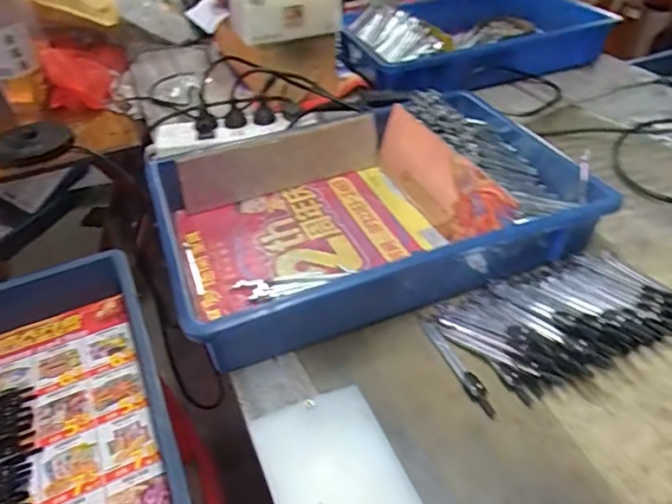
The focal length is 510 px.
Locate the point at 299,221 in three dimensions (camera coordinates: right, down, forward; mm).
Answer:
(-43, -36, 599)

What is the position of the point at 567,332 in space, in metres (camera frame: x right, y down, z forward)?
(0.187, 0.065, 0.415)

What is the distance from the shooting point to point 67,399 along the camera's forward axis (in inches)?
24.29

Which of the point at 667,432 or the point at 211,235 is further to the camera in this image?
the point at 211,235

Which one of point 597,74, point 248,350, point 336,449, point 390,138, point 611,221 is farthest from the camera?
point 597,74

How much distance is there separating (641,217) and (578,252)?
0.11 meters

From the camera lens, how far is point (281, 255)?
1.825 feet

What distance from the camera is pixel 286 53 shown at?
793mm

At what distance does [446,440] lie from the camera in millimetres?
394

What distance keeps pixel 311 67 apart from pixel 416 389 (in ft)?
1.85

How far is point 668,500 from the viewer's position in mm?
355

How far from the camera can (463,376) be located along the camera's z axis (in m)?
0.43

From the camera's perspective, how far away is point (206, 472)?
3.244 ft

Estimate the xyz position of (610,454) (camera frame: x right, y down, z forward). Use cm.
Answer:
(20.4, 15.0, 38.1)

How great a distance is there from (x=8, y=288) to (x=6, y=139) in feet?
1.22

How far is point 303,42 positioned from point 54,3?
1.720 ft

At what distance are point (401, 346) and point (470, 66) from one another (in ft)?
1.70

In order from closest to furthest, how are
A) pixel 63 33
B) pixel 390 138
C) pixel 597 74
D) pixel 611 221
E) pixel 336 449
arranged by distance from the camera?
pixel 336 449 → pixel 611 221 → pixel 390 138 → pixel 597 74 → pixel 63 33

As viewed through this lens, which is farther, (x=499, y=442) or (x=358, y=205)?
(x=358, y=205)

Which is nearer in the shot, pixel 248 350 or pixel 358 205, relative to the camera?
pixel 248 350

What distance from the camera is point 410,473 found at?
373 millimetres

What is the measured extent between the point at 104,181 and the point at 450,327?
4.828 feet

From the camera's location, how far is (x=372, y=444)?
15.19 inches
